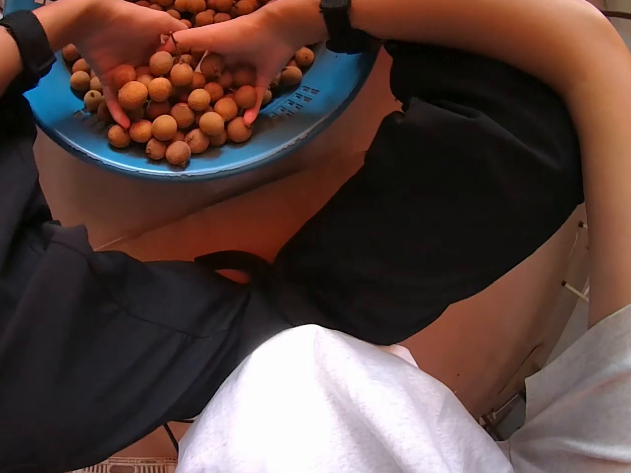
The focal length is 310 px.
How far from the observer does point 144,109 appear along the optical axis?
22.1 cm

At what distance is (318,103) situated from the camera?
276 millimetres

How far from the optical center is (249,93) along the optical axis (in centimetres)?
24.9

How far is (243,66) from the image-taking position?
0.250 meters

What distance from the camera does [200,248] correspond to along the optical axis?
15.76 inches

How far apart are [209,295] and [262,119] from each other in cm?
19.0

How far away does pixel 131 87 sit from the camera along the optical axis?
19.1 cm

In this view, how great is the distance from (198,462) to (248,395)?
0.055 metres

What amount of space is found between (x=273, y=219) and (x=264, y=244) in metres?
0.037

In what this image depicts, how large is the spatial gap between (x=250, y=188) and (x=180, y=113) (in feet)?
0.577

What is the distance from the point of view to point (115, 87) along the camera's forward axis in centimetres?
19.1

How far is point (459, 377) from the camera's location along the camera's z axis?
1.026m

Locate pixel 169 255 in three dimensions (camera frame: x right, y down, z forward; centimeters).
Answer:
(-20.3, 2.9, 39.3)

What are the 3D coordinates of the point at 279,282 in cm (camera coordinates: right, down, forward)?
(-4.4, 5.8, 37.6)

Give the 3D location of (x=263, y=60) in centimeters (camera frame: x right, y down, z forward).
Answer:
(-4.2, -16.0, 24.1)

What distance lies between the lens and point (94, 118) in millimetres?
226
